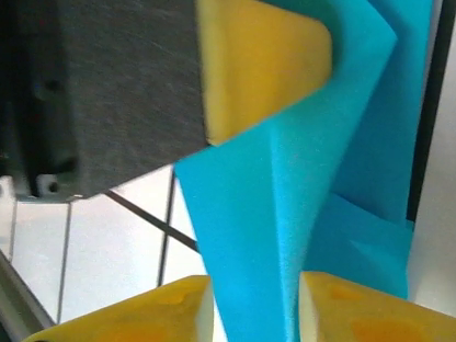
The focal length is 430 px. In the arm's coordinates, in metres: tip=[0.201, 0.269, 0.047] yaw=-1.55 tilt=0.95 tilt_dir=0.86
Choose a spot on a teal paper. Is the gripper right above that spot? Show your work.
Teal paper: at (257, 191)
Spot straight below the gripper: (347, 271)
Error right in the image ≈ -0.033 m
Error up in the image ≈ 0.023 m
Image right, in the arm's axes = (cos(yaw), sin(yaw)) = (cos(-1.55), sin(-1.55)) = (0.021, -1.000)
Image up, in the arm's axes = (-sin(yaw), cos(yaw)) = (1.000, 0.021)
Move = error right × image right + error up × image up = -0.033 × (0.021, -1.000) + 0.023 × (1.000, 0.021) = (0.022, 0.033) m
Goal = tip + move = (0.201, 0.269) + (0.022, 0.033) = (0.223, 0.302) m
Distance to move = √(0.022² + 0.033²) = 0.040 m
Lined up (within 0.02 m)? 0.040 ≥ 0.02, so no
